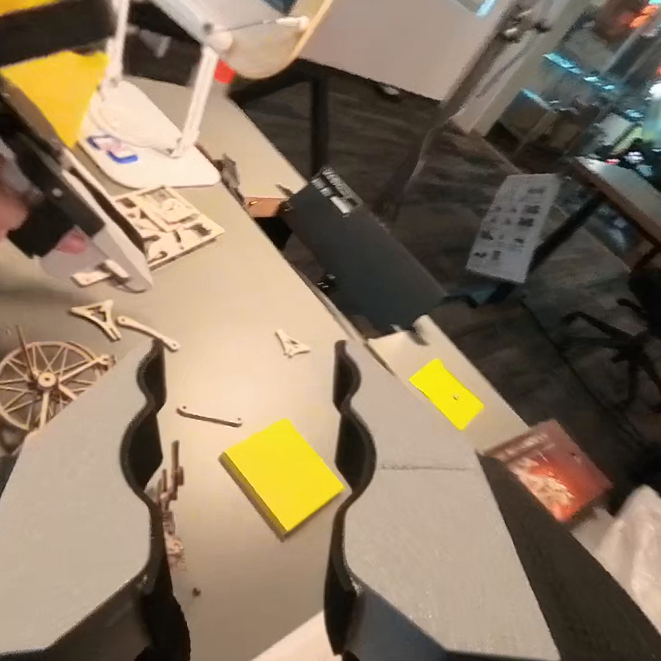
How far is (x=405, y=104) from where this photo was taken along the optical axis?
16.197 feet

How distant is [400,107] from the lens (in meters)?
4.74

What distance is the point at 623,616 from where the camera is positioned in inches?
2.73

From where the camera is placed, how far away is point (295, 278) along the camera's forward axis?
2.060ft

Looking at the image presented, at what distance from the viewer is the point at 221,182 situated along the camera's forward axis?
0.70m

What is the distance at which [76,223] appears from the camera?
1.086 ft

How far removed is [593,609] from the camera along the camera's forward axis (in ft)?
0.23

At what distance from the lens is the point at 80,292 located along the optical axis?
0.42 m

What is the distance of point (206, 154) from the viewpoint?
72.8 cm

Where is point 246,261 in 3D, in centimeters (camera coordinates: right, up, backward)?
(-10.1, 7.3, -59.4)
